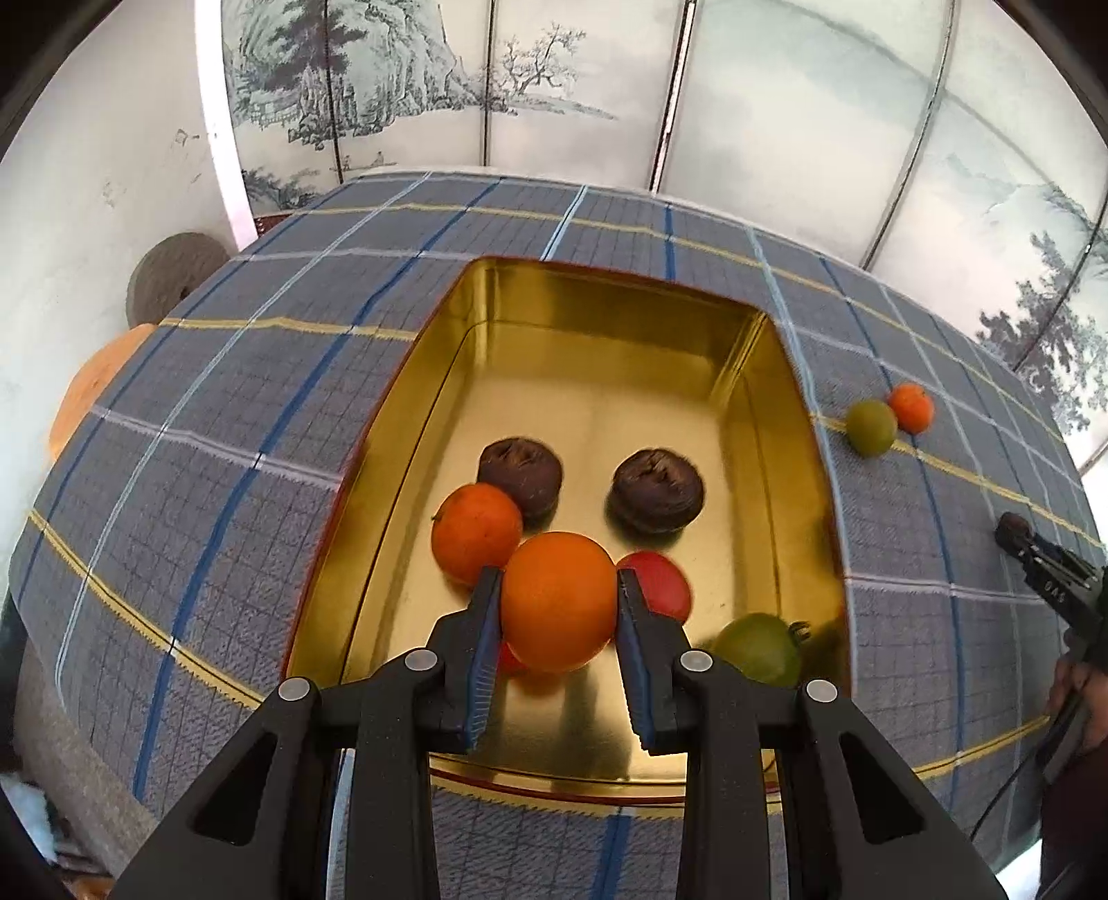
[request] what is distance of the large orange at (559, 579) to the camera
No need to be exact.
[reply] 10 cm
[request] Let's figure out how wide the large orange at (559, 579) is. No need to be exact.
[reply] 3 cm
[request] Quick one: depth of the green fruit at (871, 423)? No need to be exact.
[reply] 21 cm
[request] How far is the green fruit at (871, 423) to the large orange at (559, 579)? No need to be exact.
[reply] 22 cm
